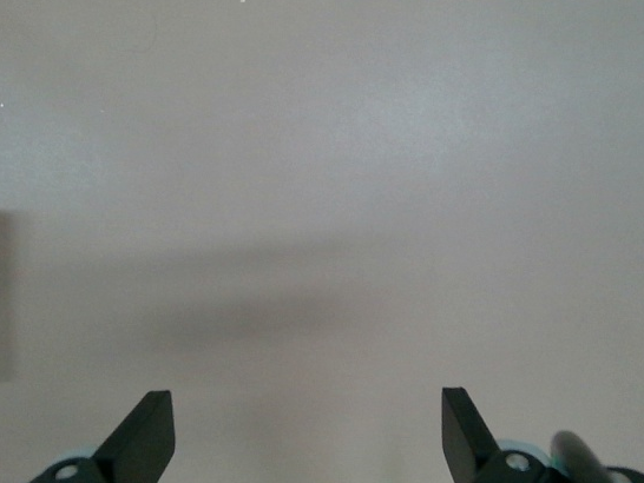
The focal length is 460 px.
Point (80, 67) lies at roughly 61.7 centimetres from the camera.
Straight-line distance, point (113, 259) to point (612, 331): 70.6 centimetres.
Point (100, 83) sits 61.8 centimetres from the camera.
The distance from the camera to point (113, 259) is 65.4 centimetres.
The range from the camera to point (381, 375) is 65.2 centimetres.
